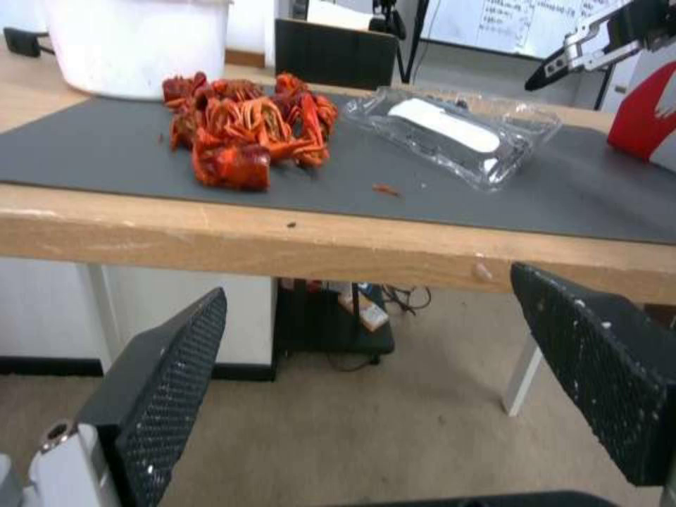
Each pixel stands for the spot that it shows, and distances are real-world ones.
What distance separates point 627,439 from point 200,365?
0.106 meters

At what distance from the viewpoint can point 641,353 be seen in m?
0.070

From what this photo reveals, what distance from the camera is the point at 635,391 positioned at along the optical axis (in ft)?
0.222

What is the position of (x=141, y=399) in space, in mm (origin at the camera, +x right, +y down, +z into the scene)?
(-43, 23, 74)

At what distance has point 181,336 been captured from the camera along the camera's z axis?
9.2 centimetres

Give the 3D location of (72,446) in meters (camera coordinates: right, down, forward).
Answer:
(-0.048, 0.026, 0.062)

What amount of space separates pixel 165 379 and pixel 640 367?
10.3cm

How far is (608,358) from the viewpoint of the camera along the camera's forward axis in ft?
0.244

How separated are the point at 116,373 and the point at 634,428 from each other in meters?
0.113

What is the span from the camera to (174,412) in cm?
8.6

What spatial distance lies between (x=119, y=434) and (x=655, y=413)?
4.07 inches

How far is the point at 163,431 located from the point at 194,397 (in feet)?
0.056

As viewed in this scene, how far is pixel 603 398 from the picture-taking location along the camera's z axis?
0.253 feet

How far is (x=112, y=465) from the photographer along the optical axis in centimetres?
6.8

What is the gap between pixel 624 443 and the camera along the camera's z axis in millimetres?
72

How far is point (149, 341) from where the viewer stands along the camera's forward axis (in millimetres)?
89

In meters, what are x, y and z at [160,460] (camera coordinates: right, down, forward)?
(-0.041, 0.036, 0.079)
